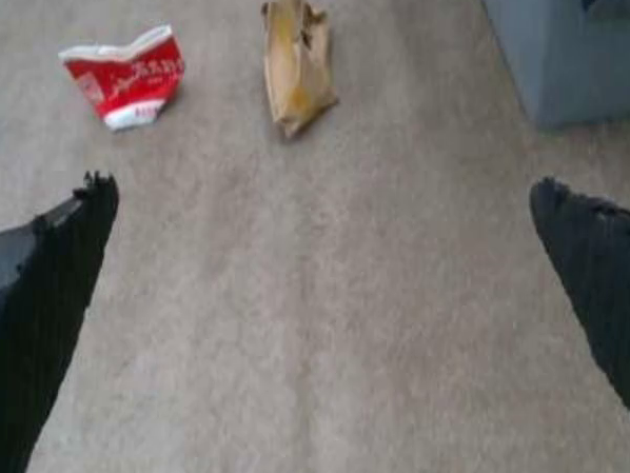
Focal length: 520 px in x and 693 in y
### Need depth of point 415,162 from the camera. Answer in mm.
Roughly 548 millimetres from the viewpoint.

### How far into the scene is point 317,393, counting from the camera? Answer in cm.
Roughly 43.8 centimetres from the viewpoint.

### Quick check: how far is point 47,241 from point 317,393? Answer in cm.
Straight line: 36.6 centimetres.

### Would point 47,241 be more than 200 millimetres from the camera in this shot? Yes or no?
no

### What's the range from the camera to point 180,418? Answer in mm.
Roughly 447 millimetres from the viewpoint.

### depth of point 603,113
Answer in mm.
It's roughly 519 millimetres from the lens.

